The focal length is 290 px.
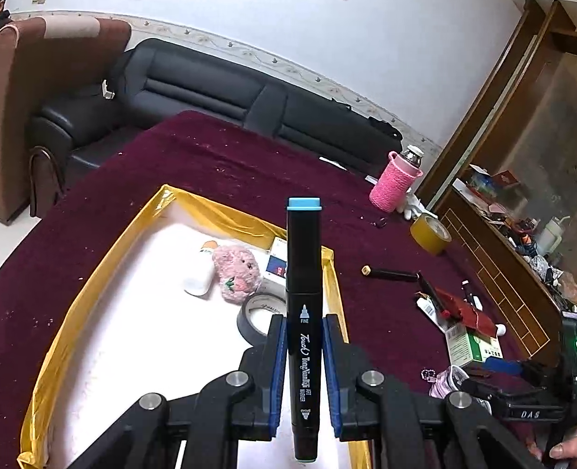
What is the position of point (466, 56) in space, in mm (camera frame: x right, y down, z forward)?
(1267, -1326, 1482)

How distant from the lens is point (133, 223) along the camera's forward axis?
0.804 ft

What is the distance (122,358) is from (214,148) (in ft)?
1.540

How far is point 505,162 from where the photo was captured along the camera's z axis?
4.623 feet

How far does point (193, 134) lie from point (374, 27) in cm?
157.3

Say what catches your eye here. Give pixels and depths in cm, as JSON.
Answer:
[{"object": "white bottle", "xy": [199, 282], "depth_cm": 25.7}, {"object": "gold tray", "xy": [93, 282], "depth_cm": 17.9}, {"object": "grey tape roll", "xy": [260, 312], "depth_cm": 28.3}, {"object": "pink plush", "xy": [239, 273], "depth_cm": 27.6}, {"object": "black marker", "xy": [304, 252], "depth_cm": 10.5}]

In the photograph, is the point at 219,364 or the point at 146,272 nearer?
the point at 219,364

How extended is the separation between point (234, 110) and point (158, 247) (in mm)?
1338

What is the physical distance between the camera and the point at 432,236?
63.7cm

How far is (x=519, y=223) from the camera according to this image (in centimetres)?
108.2

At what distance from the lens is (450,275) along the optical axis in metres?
0.605

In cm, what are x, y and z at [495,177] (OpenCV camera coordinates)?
(109.5, -32.4, 121.5)

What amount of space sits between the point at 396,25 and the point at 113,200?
1.933 m

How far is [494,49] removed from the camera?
4.615ft

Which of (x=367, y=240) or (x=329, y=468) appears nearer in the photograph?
(x=329, y=468)

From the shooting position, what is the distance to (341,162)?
65.70 inches

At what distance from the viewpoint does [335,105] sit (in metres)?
1.606
